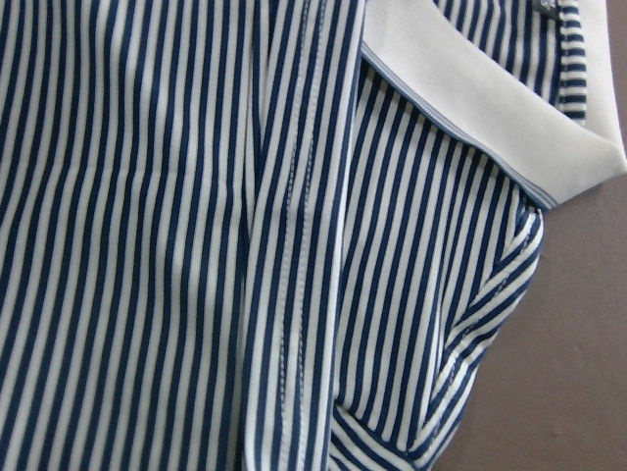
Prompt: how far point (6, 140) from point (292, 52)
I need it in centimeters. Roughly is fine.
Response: 11 centimetres

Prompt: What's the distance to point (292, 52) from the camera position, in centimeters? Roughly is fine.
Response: 18 centimetres

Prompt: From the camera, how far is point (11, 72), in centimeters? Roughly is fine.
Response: 17 centimetres

